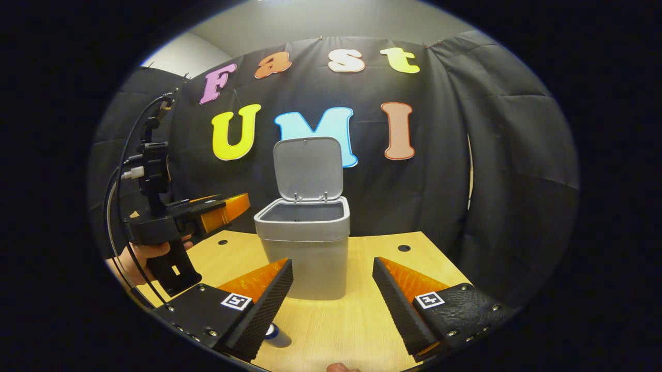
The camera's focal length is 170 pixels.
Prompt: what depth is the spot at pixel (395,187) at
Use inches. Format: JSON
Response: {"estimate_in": 28.2}

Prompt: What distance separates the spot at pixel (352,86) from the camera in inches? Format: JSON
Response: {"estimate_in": 23.9}

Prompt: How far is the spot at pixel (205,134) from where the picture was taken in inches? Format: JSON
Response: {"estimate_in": 26.1}

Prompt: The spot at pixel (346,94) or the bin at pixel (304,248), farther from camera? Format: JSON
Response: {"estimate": "spot at pixel (346,94)"}

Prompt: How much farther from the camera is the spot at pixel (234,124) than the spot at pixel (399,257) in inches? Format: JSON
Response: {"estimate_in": 4.4}

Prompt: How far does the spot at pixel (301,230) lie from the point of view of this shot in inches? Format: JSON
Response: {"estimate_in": 11.6}

